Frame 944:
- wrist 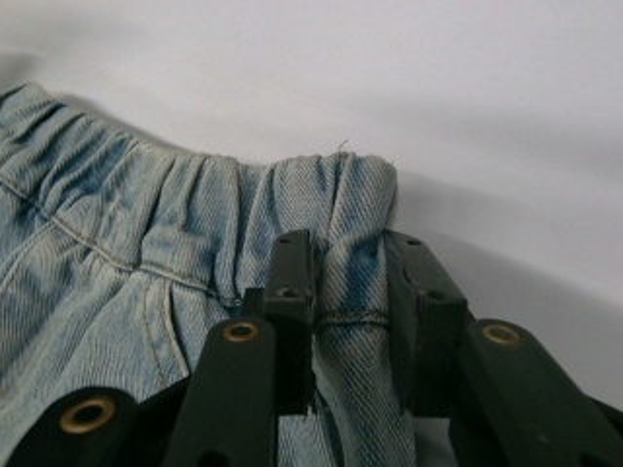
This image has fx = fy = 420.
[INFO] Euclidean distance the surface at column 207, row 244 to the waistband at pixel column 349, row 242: 5.2 cm
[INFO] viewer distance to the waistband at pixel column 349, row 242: 9.8 cm
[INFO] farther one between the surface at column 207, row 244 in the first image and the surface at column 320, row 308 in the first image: The surface at column 207, row 244 in the first image
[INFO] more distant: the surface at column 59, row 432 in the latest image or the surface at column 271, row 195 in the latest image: The surface at column 271, row 195 in the latest image
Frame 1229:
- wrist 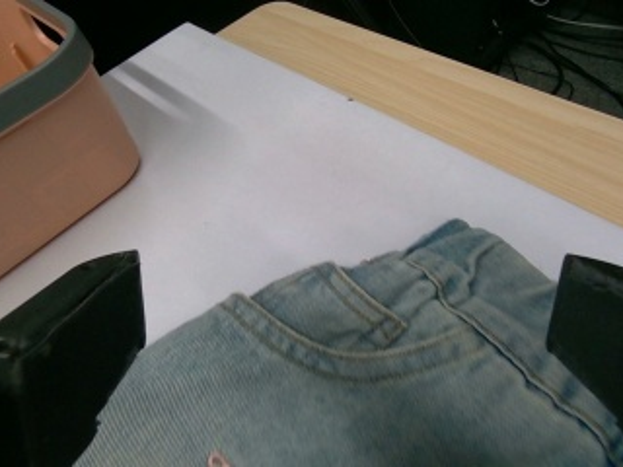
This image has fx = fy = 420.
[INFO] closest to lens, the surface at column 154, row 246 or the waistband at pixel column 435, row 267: The waistband at pixel column 435, row 267
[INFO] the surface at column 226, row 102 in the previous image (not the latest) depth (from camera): 19.0 cm
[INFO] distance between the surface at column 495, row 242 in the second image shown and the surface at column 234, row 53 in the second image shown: 26.2 cm
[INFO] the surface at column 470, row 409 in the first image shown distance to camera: 6.6 cm
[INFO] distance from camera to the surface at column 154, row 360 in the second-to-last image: 11.1 cm
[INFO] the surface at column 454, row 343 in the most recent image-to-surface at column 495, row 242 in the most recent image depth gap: 2.8 cm
